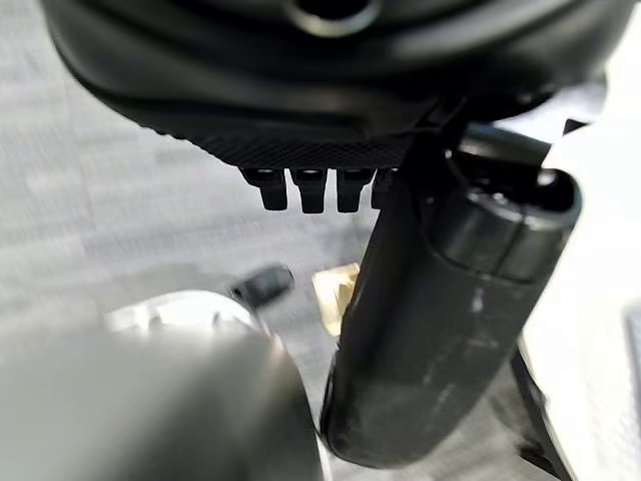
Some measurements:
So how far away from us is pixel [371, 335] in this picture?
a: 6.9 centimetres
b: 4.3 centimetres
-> a
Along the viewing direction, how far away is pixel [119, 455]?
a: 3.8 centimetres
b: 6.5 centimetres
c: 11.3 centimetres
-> b
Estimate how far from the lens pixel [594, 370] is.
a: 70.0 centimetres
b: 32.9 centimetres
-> b
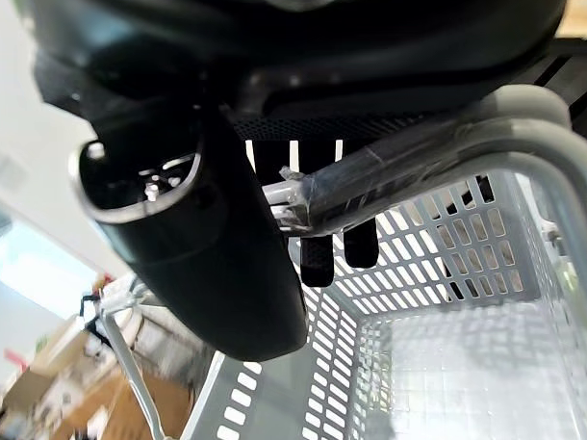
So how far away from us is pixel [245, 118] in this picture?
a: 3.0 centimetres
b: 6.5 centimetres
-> b
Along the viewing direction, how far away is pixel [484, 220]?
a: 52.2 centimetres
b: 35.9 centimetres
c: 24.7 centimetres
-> c
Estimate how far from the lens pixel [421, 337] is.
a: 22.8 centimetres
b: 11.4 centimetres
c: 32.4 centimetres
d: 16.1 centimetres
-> c
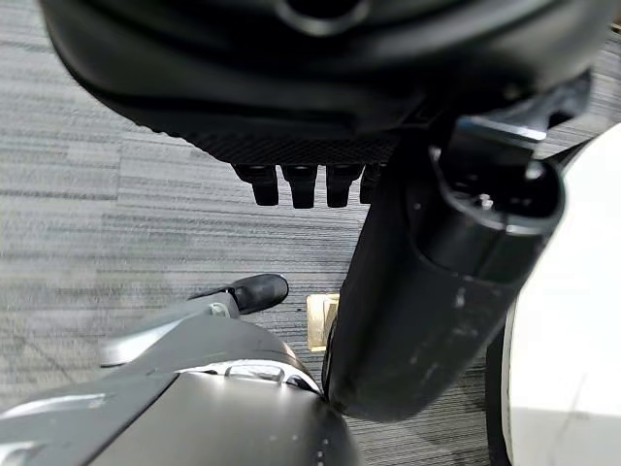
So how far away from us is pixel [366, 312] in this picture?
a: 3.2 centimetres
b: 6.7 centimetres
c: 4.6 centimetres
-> b
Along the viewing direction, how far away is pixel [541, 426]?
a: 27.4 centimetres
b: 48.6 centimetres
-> a
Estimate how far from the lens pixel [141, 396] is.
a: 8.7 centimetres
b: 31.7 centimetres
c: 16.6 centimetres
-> a
